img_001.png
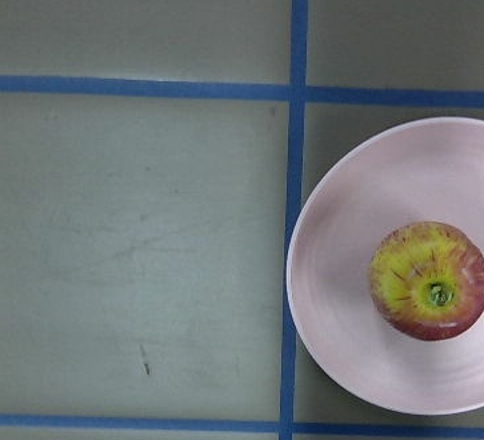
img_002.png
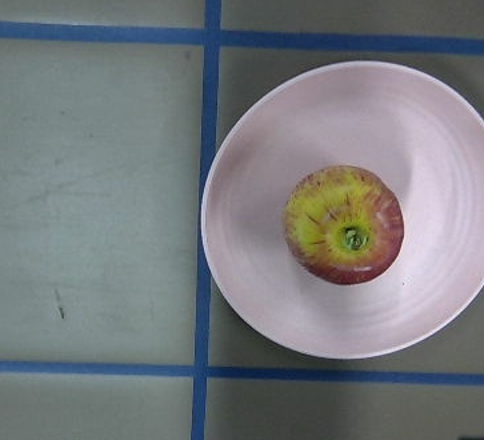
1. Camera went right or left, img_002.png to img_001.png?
left
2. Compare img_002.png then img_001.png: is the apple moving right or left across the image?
right
